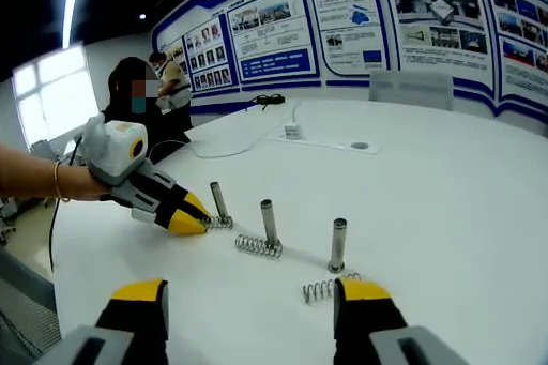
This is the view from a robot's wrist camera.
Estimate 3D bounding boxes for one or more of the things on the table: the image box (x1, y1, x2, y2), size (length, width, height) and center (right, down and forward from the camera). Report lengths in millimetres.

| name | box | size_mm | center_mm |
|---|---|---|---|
| metal pin | [328, 218, 347, 273] | [13, 8, 57] | [58, 59, 191] |

